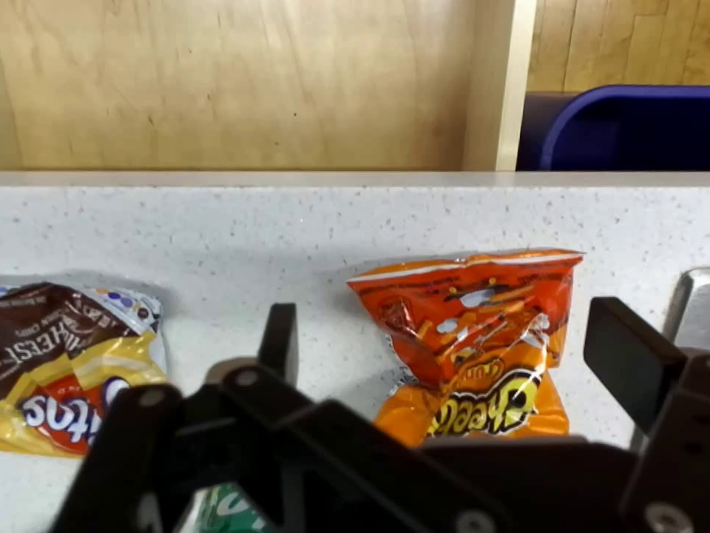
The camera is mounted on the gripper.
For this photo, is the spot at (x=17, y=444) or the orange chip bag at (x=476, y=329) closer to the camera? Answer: the orange chip bag at (x=476, y=329)
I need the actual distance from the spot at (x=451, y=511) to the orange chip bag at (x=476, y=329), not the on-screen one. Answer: ~7.3 in
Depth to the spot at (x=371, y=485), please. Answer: ~3.0 in
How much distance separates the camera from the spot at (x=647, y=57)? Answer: ~41.8 in
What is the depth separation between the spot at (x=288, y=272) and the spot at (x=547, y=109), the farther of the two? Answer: ~14.8 in
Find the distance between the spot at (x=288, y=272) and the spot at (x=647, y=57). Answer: ~42.0 in
